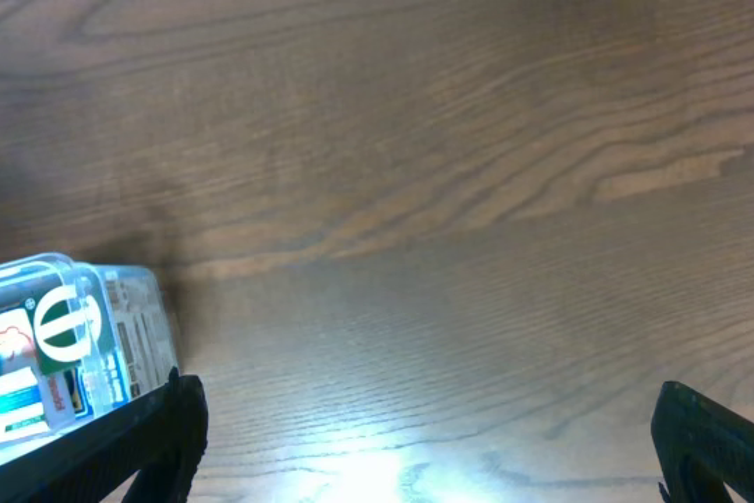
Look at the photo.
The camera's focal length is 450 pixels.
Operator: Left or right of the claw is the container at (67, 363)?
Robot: left
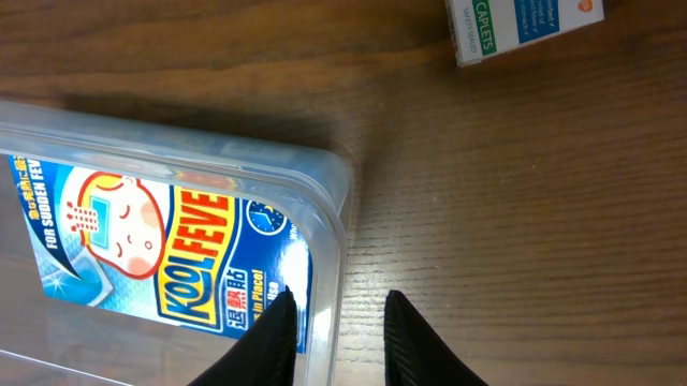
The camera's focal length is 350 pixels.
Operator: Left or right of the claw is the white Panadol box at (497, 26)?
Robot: right
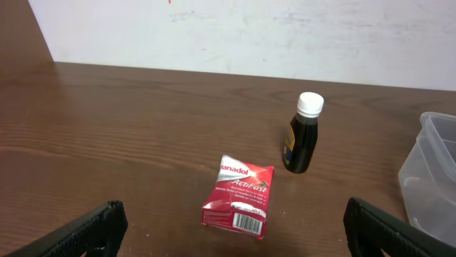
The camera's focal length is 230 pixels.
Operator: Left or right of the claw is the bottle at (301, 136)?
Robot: right
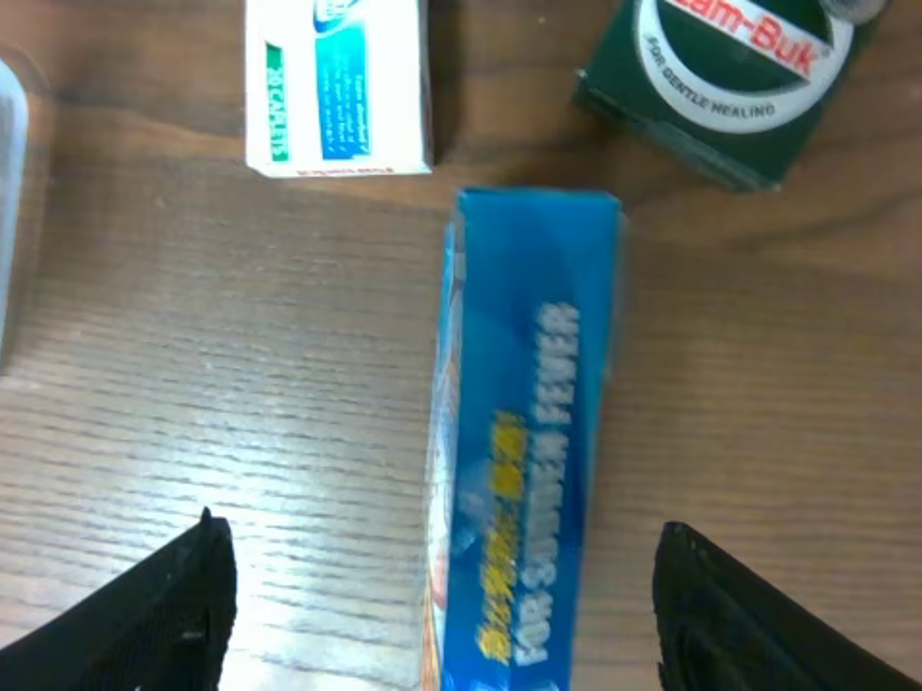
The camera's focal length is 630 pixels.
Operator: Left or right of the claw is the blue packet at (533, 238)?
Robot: right
